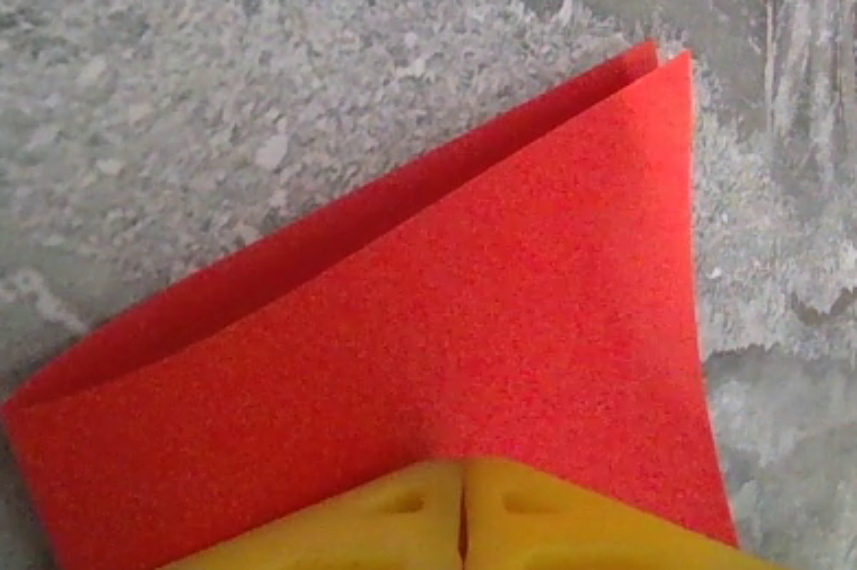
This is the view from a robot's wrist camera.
Give the two-axis move, ignoring depth, that centers the gripper on the red paper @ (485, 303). (in inches) -> Right 0.1 in, then up 0.6 in.
What is the forward (approach-axis) distance from the jaw tips to the red paper? (in inches) -> 0.6 in.
